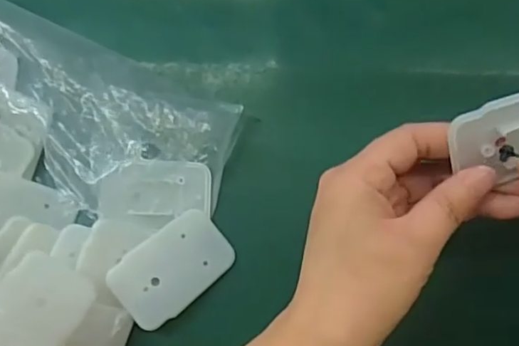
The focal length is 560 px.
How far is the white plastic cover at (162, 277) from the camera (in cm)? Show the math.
Opposite edges: (123, 307), (219, 230)
Actual size ≈ 7.2 cm
Apparent size = sqrt((219 - 123)^2 + (307 - 230)^2) = 123 px
Depth = focal length * actual size / apparent size = 560 * 7.2 / 123 = 32.8 cm
